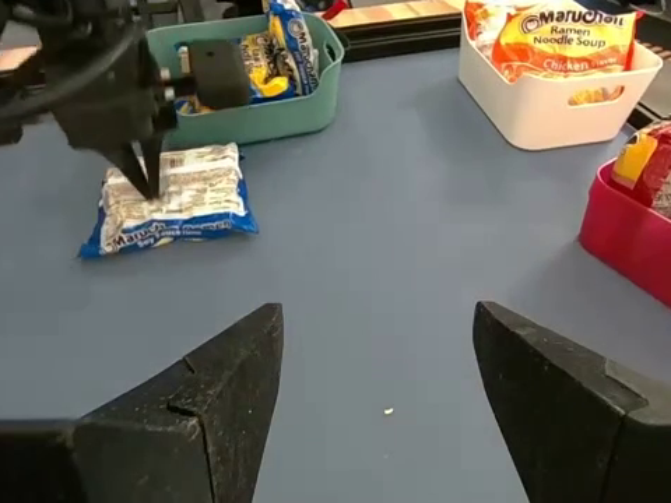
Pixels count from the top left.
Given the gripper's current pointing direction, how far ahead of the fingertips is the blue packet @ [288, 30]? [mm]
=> 370
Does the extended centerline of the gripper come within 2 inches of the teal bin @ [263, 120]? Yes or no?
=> No
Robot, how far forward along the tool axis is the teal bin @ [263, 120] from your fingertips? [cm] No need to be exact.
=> 37
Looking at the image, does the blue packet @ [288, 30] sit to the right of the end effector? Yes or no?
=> No
